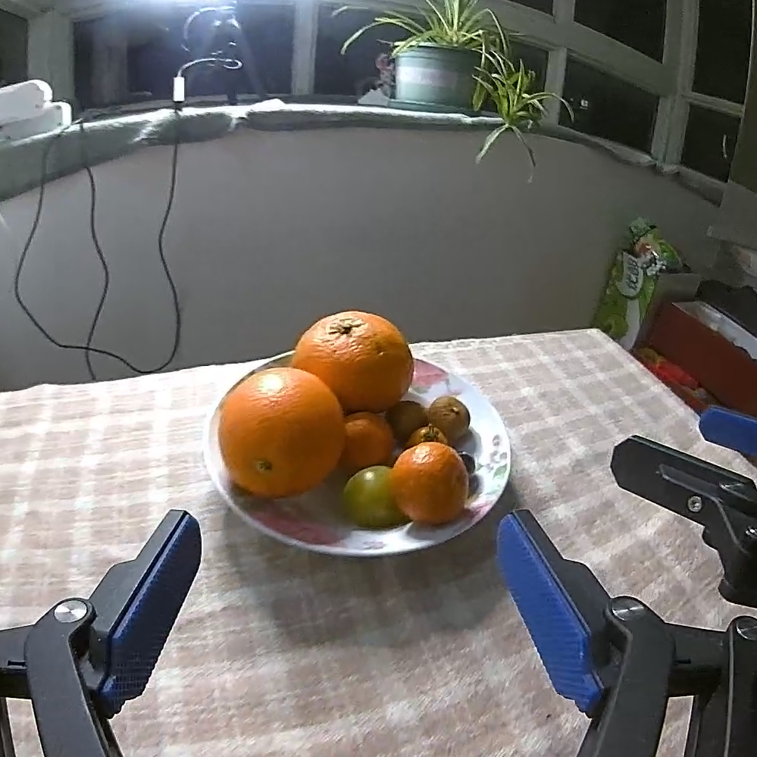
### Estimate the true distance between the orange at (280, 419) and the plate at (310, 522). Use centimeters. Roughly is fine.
roughly 6 cm

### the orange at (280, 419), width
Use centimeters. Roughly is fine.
roughly 6 cm

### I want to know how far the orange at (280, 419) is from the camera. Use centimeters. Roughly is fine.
roughly 21 cm

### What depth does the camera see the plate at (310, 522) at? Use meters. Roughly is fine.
roughly 0.22 m

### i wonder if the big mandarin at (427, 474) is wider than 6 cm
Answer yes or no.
no

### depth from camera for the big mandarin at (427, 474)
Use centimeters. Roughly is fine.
roughly 21 cm

